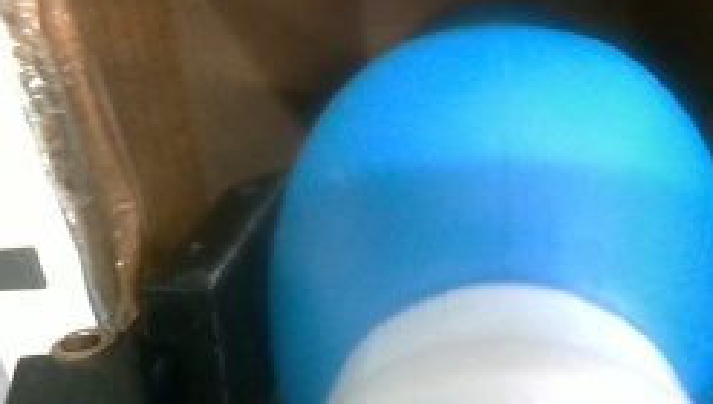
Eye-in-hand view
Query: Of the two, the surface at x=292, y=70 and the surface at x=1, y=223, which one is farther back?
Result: The surface at x=1, y=223.
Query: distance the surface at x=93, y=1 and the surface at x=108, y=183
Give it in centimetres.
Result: 2.0 cm.
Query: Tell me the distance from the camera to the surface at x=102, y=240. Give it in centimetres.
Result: 6.4 cm.
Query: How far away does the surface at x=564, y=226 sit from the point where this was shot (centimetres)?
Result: 6.6 cm.
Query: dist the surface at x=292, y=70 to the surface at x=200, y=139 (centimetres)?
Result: 5.0 cm.
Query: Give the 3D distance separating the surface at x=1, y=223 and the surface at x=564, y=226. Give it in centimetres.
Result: 29.7 cm.
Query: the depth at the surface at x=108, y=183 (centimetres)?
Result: 7.1 cm.
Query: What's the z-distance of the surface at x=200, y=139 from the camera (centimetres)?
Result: 8.1 cm.
